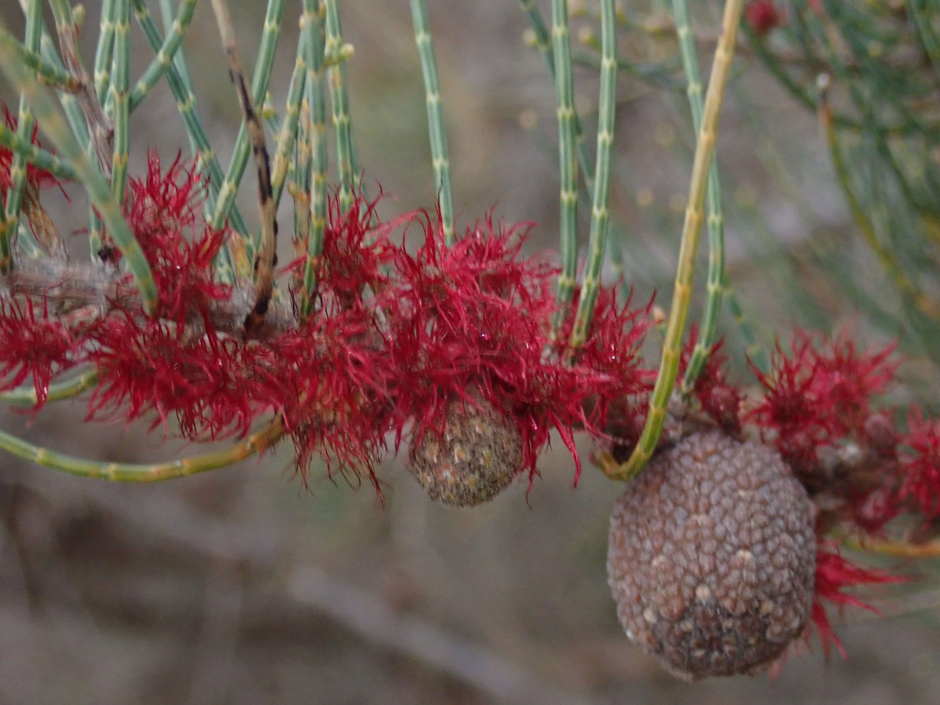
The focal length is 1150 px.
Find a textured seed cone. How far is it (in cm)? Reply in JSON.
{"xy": [713, 558], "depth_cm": 10.2}
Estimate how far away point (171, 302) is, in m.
0.092
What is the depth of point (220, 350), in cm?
9.7
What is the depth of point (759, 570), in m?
0.102
